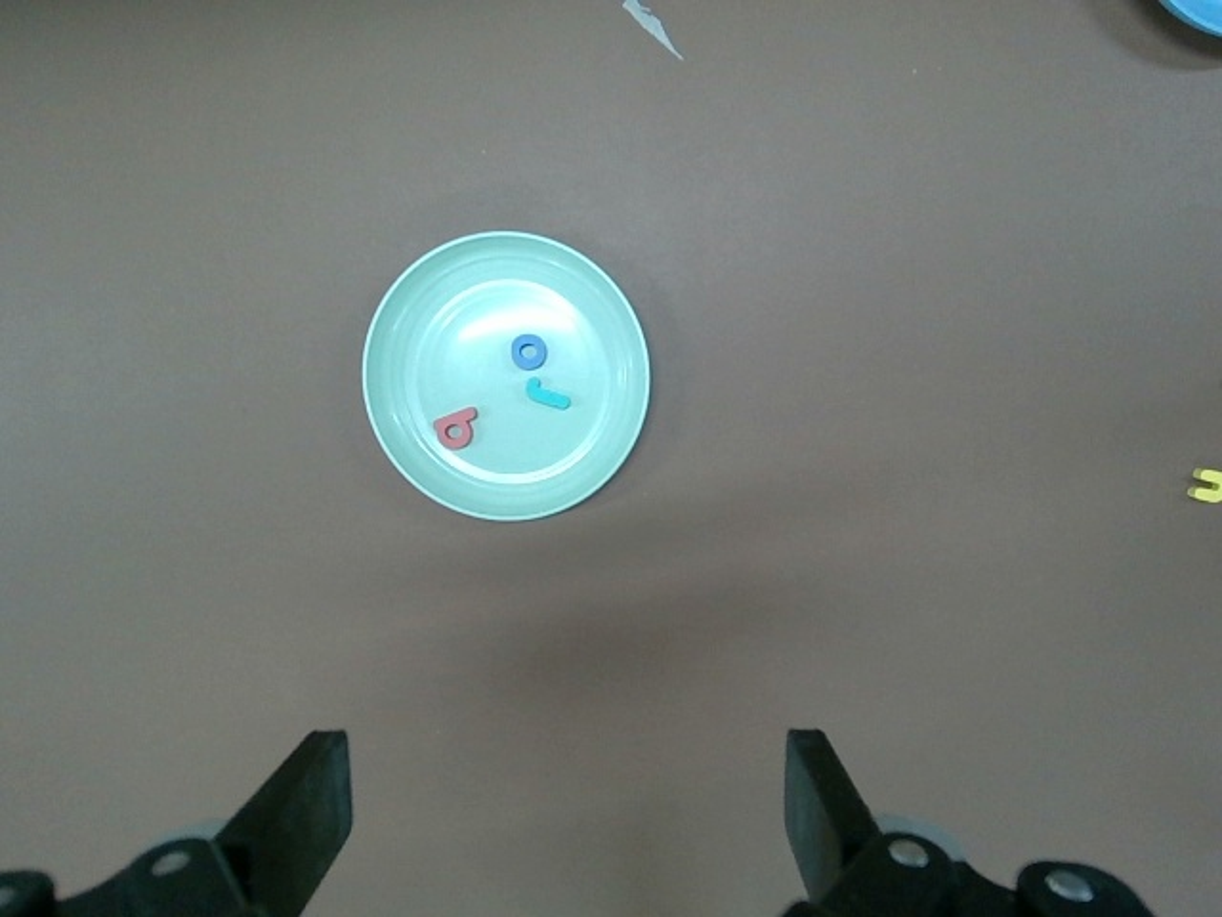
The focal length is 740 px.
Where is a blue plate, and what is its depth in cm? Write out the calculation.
Position in the image: (506, 358)
Endpoints: (505, 232), (505, 520)
Size in the image = 520 - 232 = 288 px
Physical size ≈ 19.9 cm
Distance from the camera = focal length × physical size / size in the image = 740 × 19.9 / 288 = 51.1 cm
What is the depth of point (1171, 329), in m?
0.536
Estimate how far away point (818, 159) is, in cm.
51.7
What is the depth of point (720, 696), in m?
0.568
